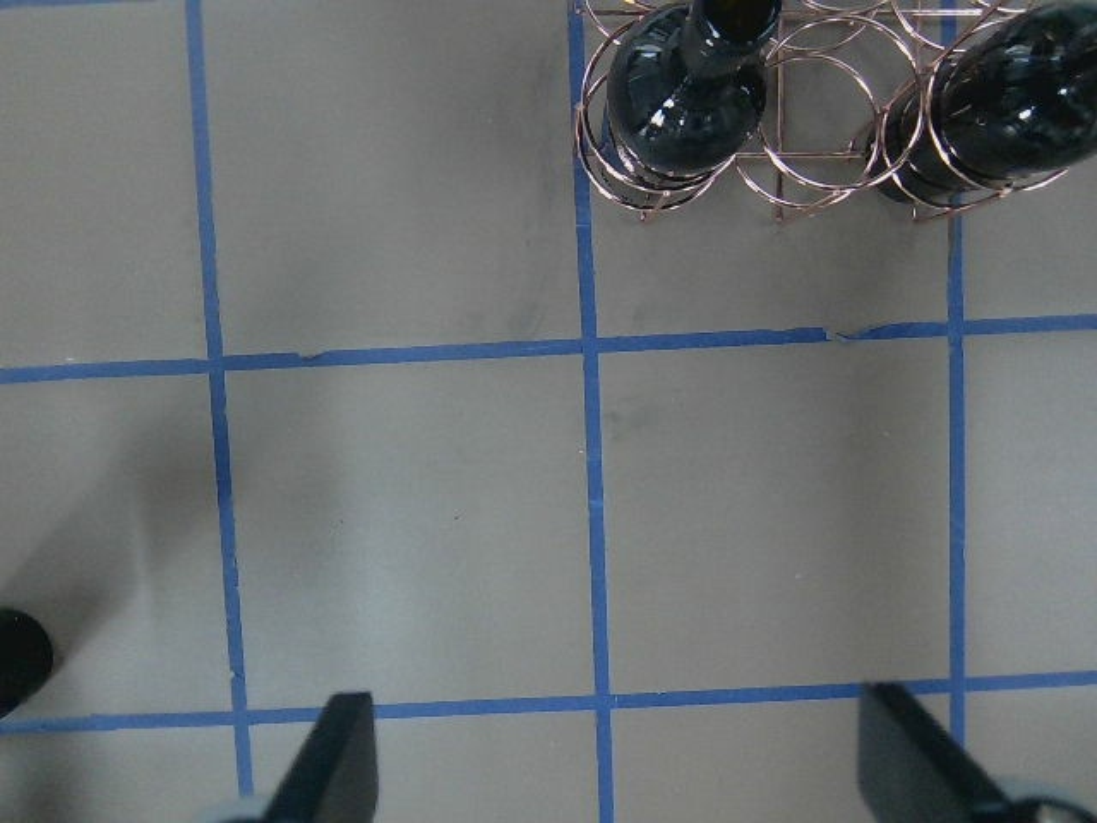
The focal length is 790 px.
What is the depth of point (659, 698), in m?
0.531
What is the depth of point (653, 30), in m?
0.330
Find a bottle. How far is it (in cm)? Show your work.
Pixel: (688, 81)
Edges: (607, 93), (765, 93)
Span in pixels = 765 - 607 = 158 px
True span ~ 6.8 cm
Depth = focal length * true span / span in pixels = 790 * 6.8 / 158 = 34.0 cm
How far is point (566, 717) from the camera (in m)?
0.533
